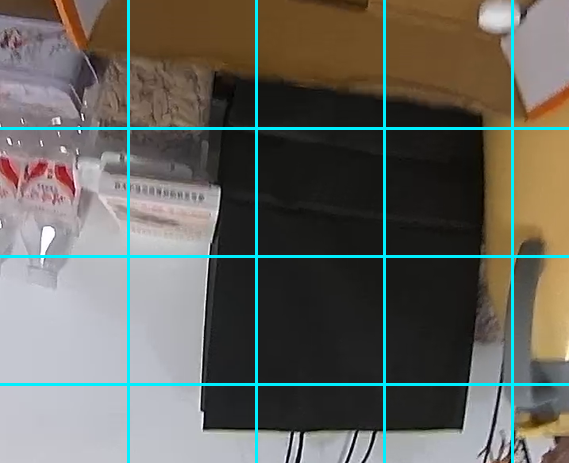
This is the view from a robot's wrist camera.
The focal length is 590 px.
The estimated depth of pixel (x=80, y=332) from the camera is fifty-eight centimetres.
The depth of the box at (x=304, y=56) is thirty-eight centimetres.
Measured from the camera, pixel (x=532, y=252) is forty-one centimetres away.
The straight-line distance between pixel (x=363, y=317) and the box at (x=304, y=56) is twenty-five centimetres.
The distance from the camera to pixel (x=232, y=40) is thirty-seven centimetres.
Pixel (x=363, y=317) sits fifty-two centimetres from the camera.
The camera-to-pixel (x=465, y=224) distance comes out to fifty-five centimetres.
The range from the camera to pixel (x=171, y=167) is forty-seven centimetres.
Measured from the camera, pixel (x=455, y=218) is fifty-five centimetres away.
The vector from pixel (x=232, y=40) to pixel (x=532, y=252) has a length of twenty-six centimetres.
